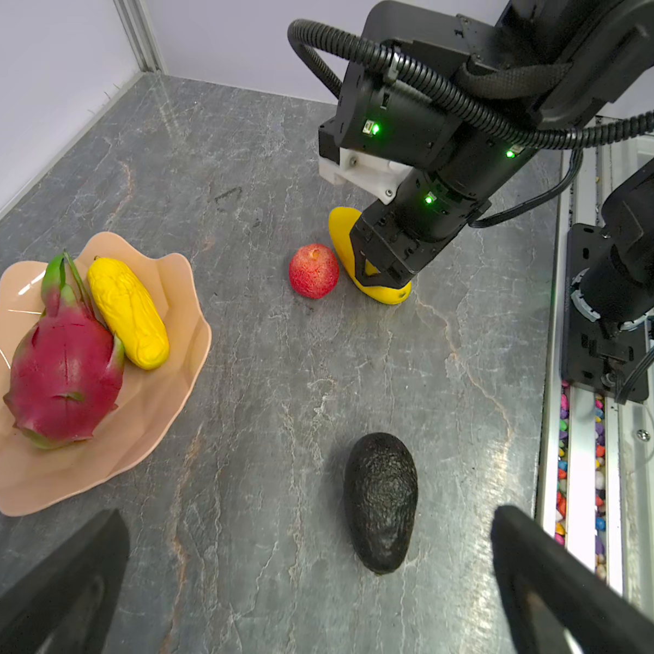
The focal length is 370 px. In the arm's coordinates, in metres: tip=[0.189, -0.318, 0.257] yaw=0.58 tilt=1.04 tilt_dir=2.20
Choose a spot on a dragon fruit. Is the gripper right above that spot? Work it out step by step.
Dragon fruit: at (66, 366)
Going straight down, the gripper lands at: (320, 562)
Gap right in the image ≈ -0.202 m
Gap up in the image ≈ 0.129 m
Image right, in the arm's axes = (cos(yaw), sin(yaw)) = (cos(0.58), sin(0.58)) = (0.836, 0.548)
Image up, in the arm's axes = (-sin(yaw), cos(yaw)) = (-0.548, 0.836)
Move = gap right × image right + gap up × image up = -0.202 × (0.836, 0.548) + 0.129 × (-0.548, 0.836) = (-0.240, -0.003) m
Target = tip + move = (0.189, -0.318) + (-0.240, -0.003) = (-0.051, -0.321) m
Distance to move = √((-0.240)² + (-0.003)²) = 0.240 m
Lined up (within 0.02 m)? 0.240 ≥ 0.02, so no
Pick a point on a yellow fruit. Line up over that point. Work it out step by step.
Yellow fruit: at (125, 303)
Going straight down, the gripper lands at: (320, 562)
Gap right in the image ≈ -0.177 m
Gap up in the image ≈ 0.197 m
Image right, in the arm's axes = (cos(yaw), sin(yaw)) = (cos(0.58), sin(0.58)) = (0.836, 0.548)
Image up, in the arm's axes = (-sin(yaw), cos(yaw)) = (-0.548, 0.836)
Move = gap right × image right + gap up × image up = -0.177 × (0.836, 0.548) + 0.197 × (-0.548, 0.836) = (-0.256, 0.068) m
Target = tip + move = (0.189, -0.318) + (-0.256, 0.068) = (-0.067, -0.250) m
Distance to move = √((-0.256)² + 0.068²) = 0.265 m
Lined up to begin with (within 0.02 m)? 0.265 ≥ 0.02, so no
